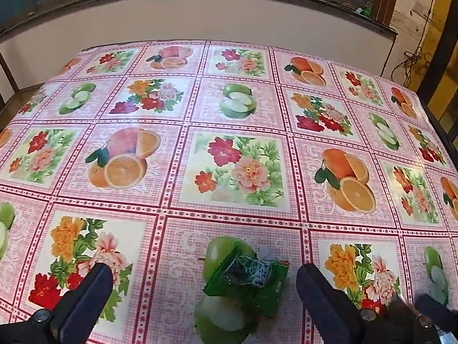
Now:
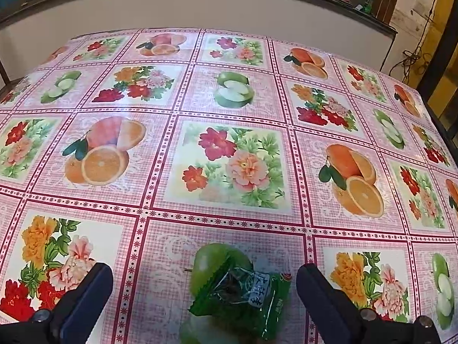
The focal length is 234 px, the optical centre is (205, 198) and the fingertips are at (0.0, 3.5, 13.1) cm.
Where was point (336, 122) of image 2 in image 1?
[333, 127]
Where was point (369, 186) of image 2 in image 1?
[362, 186]
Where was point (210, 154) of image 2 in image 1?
[218, 161]
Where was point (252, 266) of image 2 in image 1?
[255, 255]
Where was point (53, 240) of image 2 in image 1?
[81, 237]
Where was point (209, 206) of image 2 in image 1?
[218, 205]
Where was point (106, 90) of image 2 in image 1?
[121, 102]
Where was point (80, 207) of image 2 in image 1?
[105, 208]
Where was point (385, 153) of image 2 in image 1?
[379, 154]
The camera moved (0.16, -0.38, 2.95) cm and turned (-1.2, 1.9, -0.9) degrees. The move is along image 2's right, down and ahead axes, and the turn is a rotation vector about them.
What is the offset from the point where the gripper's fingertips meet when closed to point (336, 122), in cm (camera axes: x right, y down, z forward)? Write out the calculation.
Same point in image 1: (333, 127)
Lens distortion: too large to triangulate
Depth by eye ≈ 24.6 cm
Right of the camera ≈ 16.4 cm
Down from the camera ≈ -9.5 cm
From the fingertips = (right, down, depth) − fingertips = (16.4, -9.5, 24.6) − (0.0, 3.5, 13.1) = (16.4, -13.0, 11.5) cm
Between the fingers? no
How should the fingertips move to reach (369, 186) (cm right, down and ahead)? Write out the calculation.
Same point in image 1: (362, 186)
Lens distortion: too large to triangulate
Depth by eye ≈ 19.4 cm
Right of the camera ≈ 16.7 cm
Down from the camera ≈ -1.2 cm
From the fingertips = (right, down, depth) − fingertips = (16.7, -1.2, 19.4) − (0.0, 3.5, 13.1) = (16.7, -4.7, 6.3) cm
Between the fingers? no
